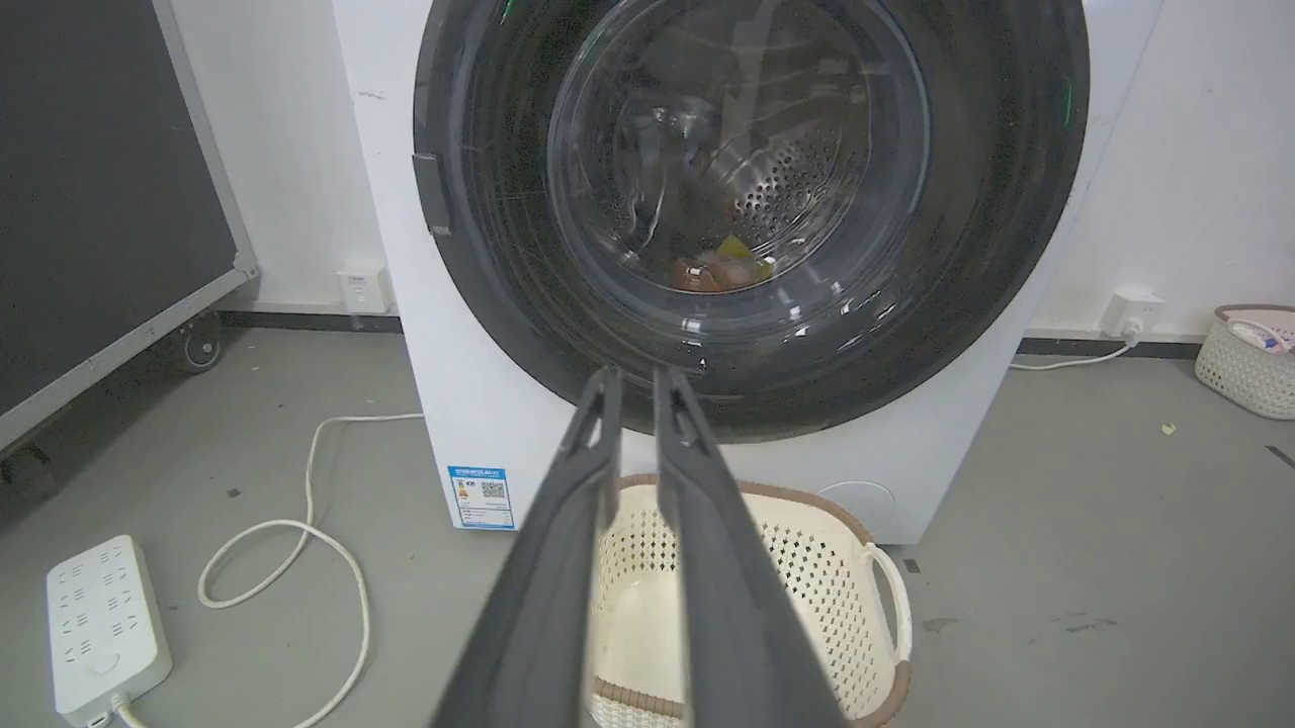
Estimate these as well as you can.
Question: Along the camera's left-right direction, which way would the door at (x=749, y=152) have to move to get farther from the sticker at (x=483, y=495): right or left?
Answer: right

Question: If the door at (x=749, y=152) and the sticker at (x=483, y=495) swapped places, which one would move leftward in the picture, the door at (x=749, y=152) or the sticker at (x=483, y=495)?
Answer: the door

